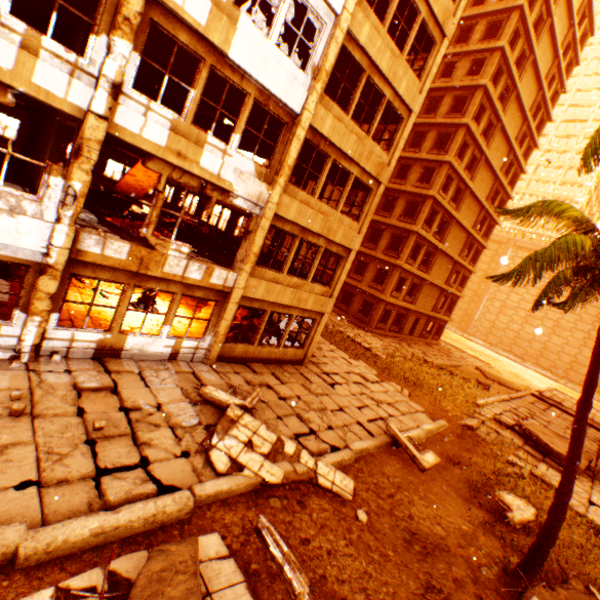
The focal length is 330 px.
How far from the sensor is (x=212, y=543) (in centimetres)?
542

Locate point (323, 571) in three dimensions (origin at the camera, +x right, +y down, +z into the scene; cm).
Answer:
(42, 477, 587)

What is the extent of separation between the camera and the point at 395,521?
25.6ft

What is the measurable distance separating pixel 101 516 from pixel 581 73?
9300cm

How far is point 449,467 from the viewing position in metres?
11.8

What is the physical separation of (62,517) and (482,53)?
117 feet

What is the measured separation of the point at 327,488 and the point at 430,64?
15.4 meters

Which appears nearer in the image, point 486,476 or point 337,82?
point 486,476

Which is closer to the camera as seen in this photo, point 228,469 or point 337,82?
point 228,469

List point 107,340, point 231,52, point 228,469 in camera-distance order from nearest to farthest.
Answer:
point 228,469 < point 231,52 < point 107,340

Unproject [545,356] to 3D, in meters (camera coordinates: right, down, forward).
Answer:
(38.79, 8.86, 51.50)

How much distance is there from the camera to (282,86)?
9.32m

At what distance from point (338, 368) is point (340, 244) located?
6523mm

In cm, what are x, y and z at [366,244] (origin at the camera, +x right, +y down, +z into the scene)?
(621, -517, 3024)

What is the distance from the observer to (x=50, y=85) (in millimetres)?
6439

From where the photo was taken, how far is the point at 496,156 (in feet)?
102

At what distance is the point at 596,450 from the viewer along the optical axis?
18405 mm

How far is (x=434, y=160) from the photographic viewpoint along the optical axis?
26.7 metres

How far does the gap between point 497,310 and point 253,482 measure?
6144cm

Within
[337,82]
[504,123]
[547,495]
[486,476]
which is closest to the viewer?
[547,495]

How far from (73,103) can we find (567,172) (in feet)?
262

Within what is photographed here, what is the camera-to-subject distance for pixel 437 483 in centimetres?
1036

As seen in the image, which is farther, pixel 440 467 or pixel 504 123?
pixel 504 123
